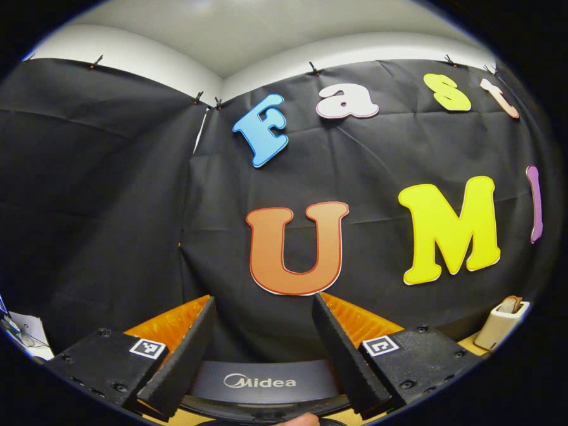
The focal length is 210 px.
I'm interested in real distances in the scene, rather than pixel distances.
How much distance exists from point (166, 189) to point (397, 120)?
0.837 metres

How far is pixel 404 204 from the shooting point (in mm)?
438

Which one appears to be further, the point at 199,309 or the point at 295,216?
the point at 295,216

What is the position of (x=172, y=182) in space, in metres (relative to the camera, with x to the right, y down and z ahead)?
(-0.424, -0.133, 0.676)

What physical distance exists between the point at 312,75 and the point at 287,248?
78.9 centimetres

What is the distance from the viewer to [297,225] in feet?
1.772

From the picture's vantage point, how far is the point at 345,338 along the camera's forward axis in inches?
3.17

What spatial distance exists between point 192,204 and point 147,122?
0.445 m

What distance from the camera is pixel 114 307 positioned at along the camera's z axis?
39.8 centimetres

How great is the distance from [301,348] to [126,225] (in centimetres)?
68.6

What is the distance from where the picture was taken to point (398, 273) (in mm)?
407

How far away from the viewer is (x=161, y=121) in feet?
2.132

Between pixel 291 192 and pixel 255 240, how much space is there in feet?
0.617

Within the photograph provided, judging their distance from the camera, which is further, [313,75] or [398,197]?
[313,75]

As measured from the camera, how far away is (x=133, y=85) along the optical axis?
1.618 ft

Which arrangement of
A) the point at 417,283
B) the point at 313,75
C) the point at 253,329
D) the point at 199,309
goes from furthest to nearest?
the point at 313,75 > the point at 253,329 > the point at 417,283 > the point at 199,309

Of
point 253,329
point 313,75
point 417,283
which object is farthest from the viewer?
point 313,75

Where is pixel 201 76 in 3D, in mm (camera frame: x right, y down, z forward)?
(-592, -1176, 1088)

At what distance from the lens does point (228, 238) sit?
0.596m

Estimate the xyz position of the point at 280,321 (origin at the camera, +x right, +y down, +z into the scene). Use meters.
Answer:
(-0.004, 0.330, 0.465)

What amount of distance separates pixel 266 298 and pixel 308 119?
0.656 meters

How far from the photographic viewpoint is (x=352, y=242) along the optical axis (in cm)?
47.5

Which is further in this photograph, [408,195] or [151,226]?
[151,226]
